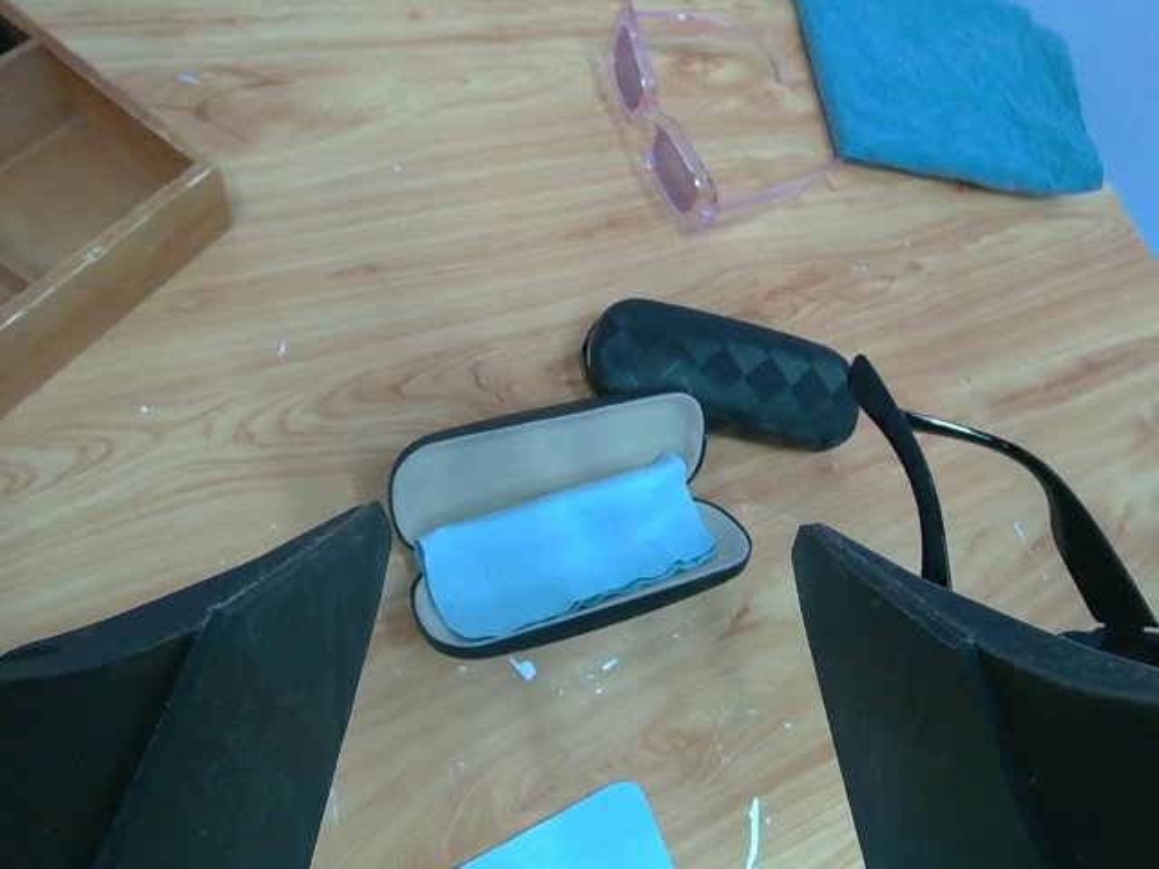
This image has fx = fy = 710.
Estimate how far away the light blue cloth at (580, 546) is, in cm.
35.5
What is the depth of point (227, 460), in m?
0.318
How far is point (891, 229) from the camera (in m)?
0.502
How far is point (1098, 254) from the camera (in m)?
0.568
